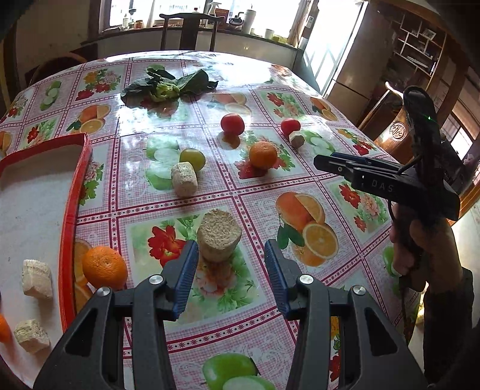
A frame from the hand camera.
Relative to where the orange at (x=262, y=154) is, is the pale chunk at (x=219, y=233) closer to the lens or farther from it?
Closer.

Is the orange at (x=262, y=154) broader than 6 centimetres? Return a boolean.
False

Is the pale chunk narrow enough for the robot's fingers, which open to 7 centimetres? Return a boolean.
True

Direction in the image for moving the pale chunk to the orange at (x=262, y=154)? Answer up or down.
Up.

